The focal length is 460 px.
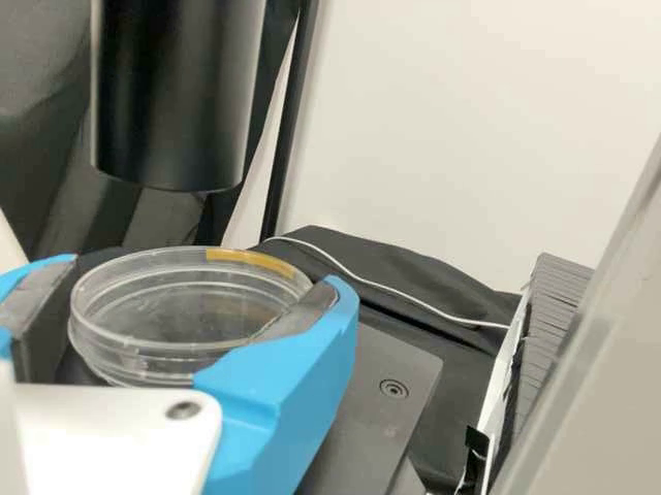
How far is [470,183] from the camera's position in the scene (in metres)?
0.737

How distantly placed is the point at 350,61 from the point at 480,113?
23.2cm

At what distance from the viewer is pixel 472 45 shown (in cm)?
67.6

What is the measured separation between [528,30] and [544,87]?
0.079 meters

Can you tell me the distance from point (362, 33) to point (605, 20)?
343 mm

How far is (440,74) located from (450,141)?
0.102m

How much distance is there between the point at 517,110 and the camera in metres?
0.672

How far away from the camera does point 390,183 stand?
801mm

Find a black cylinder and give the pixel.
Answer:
(177, 98)

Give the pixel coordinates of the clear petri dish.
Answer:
(186, 309)

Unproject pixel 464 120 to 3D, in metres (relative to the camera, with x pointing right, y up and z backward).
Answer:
(0.205, 0.194, -0.713)

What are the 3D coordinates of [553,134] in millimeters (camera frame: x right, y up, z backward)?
(314, 158, -660)

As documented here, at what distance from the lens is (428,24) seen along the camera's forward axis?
699mm

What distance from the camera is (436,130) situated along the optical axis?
0.738 m

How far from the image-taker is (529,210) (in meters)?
0.709

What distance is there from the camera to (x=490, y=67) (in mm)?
673
